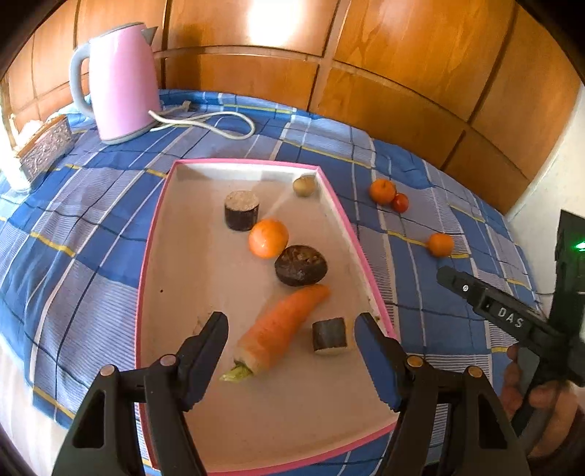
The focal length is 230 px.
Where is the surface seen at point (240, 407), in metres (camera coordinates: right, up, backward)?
(-0.035, -0.107, -0.129)

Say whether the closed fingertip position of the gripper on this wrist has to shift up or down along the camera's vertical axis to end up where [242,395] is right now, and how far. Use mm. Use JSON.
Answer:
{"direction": "down", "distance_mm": 65}

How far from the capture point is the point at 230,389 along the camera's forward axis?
135 mm

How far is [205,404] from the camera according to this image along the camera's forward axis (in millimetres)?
124

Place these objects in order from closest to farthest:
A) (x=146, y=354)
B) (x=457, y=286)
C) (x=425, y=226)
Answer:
(x=146, y=354) < (x=457, y=286) < (x=425, y=226)

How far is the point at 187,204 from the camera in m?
0.224

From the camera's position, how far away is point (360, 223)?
274 mm

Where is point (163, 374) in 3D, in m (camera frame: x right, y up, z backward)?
(-0.044, -0.042, -0.061)

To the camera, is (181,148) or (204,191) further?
(181,148)

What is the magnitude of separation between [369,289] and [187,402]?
16.6cm

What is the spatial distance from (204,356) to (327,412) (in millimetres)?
116

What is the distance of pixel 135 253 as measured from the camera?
0.184m

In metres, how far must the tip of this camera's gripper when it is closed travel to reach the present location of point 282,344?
0.025

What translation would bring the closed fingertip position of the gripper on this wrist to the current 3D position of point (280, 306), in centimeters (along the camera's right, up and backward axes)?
(-0.7, -0.2, -3.0)

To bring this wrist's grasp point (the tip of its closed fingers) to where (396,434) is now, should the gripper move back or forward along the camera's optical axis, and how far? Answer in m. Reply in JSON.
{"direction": "back", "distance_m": 0.089}

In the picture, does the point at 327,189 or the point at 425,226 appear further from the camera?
the point at 425,226

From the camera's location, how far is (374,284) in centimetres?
18.3

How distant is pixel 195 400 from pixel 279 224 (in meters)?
0.159

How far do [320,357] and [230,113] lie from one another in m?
0.462

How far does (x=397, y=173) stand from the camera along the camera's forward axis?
37.7 centimetres

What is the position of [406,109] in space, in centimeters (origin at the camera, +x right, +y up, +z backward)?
(26.3, 33.1, -38.2)

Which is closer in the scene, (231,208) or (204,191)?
(231,208)

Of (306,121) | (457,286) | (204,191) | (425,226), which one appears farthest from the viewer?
(306,121)

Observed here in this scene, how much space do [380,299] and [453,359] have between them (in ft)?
0.426

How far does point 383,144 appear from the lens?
43.1cm

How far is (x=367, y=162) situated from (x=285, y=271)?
29.9cm

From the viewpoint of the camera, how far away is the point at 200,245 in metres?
0.199
